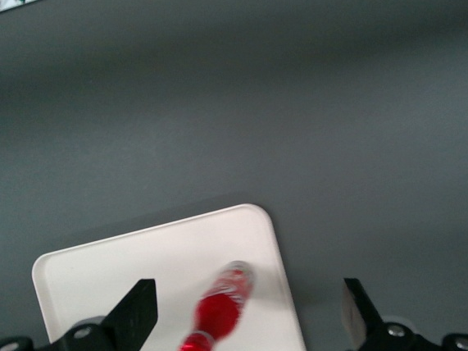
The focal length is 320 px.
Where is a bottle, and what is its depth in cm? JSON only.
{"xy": [217, 313], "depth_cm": 28.1}
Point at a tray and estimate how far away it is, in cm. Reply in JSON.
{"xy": [123, 265], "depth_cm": 42.5}
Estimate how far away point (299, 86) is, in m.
0.392
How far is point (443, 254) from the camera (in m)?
0.385
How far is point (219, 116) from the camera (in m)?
0.404
